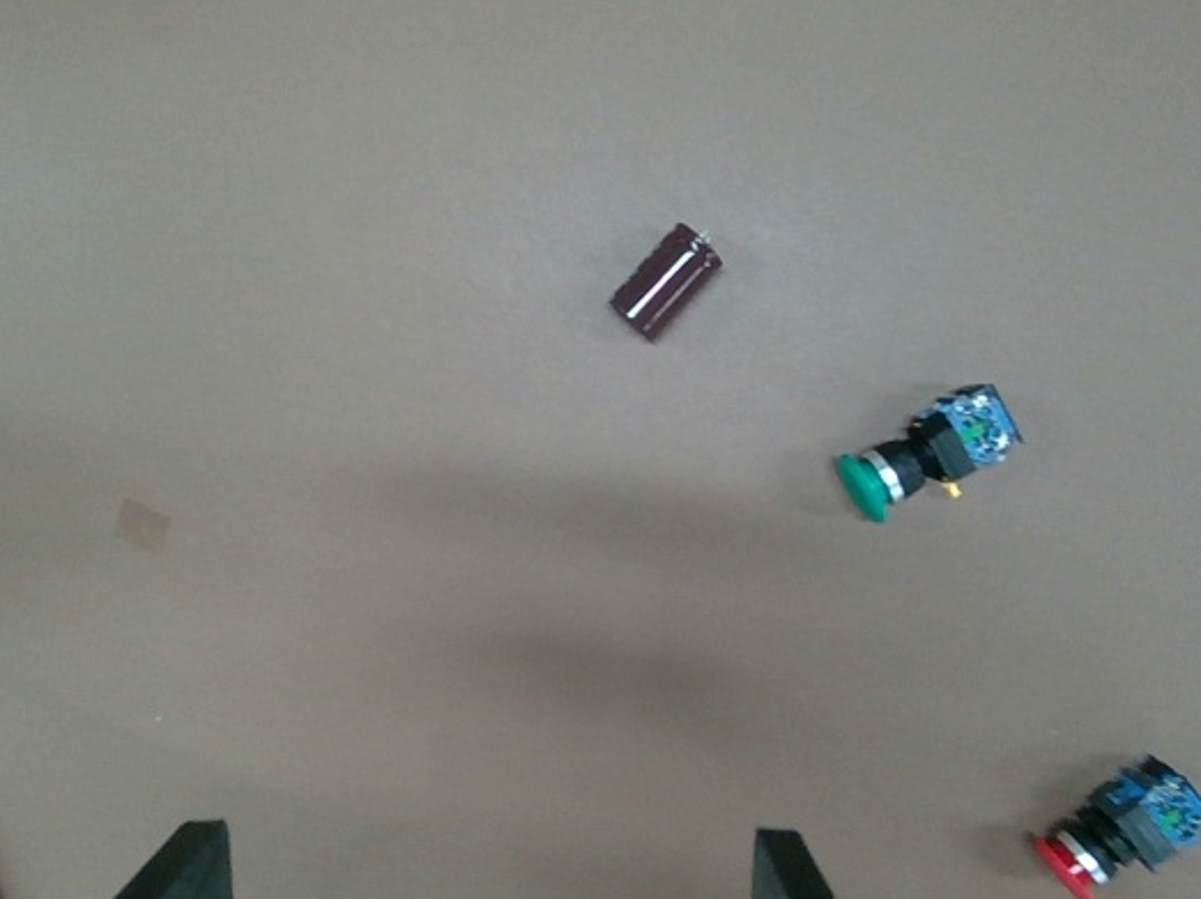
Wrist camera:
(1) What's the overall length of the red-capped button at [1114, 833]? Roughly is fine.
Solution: 8 centimeters
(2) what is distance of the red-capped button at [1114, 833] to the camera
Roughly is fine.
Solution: 45 centimeters
